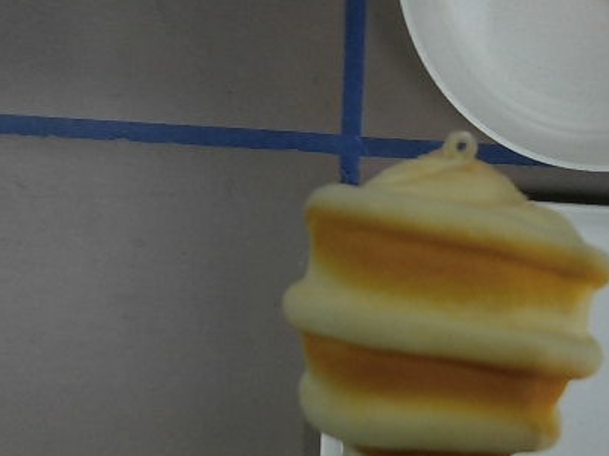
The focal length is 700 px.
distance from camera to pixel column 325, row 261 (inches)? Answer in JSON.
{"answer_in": 5.2}

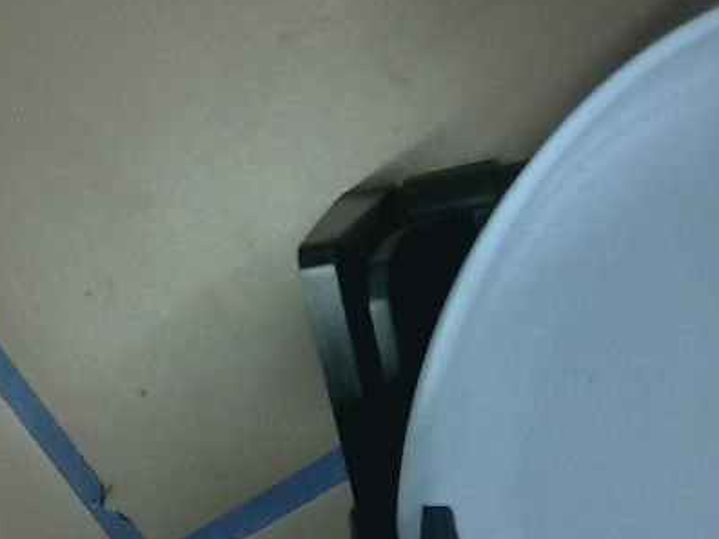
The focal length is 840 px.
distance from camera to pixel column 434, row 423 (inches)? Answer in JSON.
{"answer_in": 6.5}

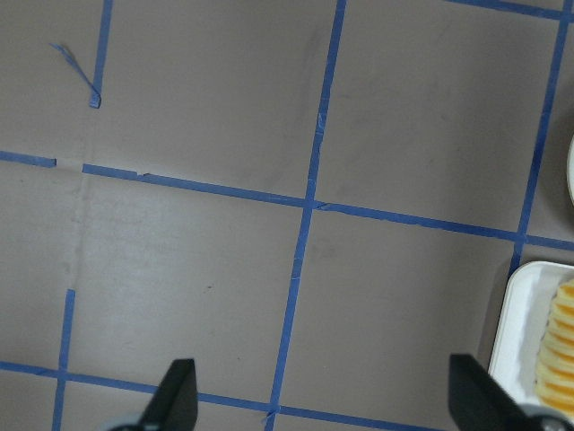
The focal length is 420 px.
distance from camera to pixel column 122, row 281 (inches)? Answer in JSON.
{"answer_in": 18.3}

